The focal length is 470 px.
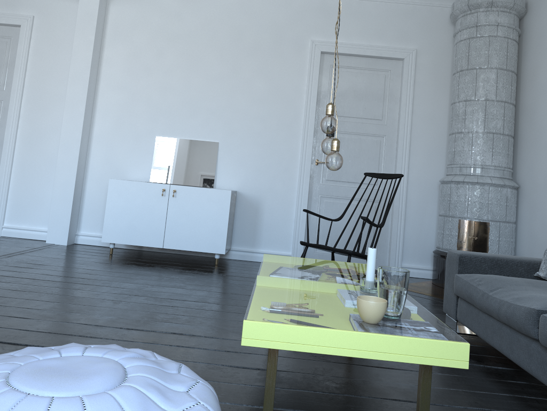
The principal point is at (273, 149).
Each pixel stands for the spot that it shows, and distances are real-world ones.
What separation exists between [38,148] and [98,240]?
1.22 meters

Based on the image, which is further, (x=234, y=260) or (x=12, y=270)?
(x=234, y=260)

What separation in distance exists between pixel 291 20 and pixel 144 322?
3.77 meters

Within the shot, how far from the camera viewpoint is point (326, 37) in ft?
17.3

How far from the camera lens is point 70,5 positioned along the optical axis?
535 cm

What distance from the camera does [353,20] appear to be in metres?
5.27

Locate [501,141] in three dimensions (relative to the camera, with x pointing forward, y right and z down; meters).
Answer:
(4.48, 2.17, -0.08)

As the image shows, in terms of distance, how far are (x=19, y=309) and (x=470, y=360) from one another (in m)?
2.37

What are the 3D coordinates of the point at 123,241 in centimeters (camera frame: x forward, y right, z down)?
(453, -144, 89)

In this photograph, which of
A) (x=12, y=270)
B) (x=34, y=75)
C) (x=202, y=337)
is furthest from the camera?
(x=34, y=75)

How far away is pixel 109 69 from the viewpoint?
5268mm

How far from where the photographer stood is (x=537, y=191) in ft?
13.9

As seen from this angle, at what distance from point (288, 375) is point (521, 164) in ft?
11.8

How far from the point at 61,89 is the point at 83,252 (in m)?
1.89

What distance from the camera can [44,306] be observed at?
2605 mm

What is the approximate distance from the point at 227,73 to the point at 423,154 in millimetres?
2323

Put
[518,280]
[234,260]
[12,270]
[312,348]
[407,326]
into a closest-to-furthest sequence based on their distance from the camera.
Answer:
[312,348] → [518,280] → [12,270] → [234,260] → [407,326]

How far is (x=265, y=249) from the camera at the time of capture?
5047 mm

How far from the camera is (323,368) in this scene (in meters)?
2.07

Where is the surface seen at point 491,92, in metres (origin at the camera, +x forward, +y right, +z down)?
(4.51, 2.09, -0.54)

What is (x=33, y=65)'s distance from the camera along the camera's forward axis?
5.29m

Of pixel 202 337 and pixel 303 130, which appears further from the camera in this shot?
pixel 303 130
